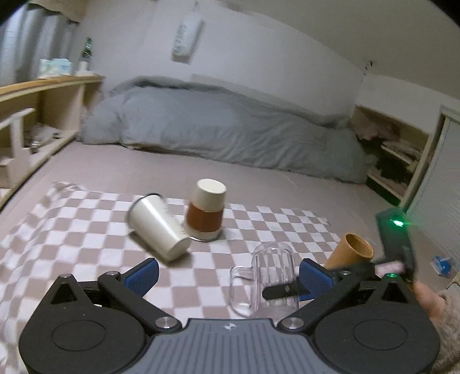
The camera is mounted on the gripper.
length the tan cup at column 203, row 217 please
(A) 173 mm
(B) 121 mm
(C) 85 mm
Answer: B
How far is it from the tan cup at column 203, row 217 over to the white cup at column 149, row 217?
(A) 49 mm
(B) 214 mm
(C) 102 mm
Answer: C
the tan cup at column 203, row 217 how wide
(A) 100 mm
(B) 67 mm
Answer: B
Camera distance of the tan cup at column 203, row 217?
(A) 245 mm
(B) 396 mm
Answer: B
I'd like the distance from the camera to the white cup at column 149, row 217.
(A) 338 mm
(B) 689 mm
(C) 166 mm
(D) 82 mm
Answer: A
